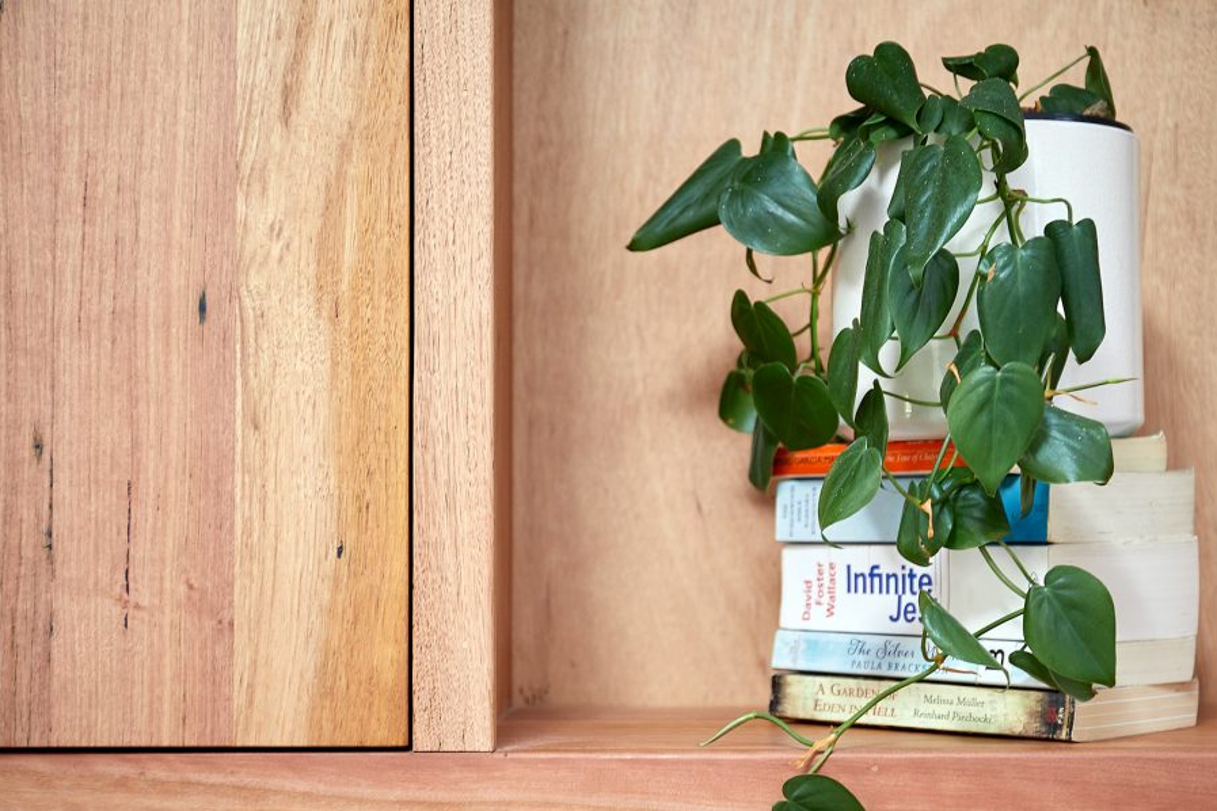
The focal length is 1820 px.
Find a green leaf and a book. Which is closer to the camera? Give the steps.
Green leaf: pixel (936, 197), depth ≈ 90.4 cm
Book: pixel (987, 707), depth ≈ 100.9 cm
Comparison: 90.4 < 100.9
Answer: green leaf
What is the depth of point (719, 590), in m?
1.244
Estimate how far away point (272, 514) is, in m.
0.976
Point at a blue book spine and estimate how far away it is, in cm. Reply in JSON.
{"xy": [887, 513], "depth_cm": 106.0}
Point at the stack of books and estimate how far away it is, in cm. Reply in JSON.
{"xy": [965, 697], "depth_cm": 101.7}
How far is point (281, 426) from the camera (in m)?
0.978
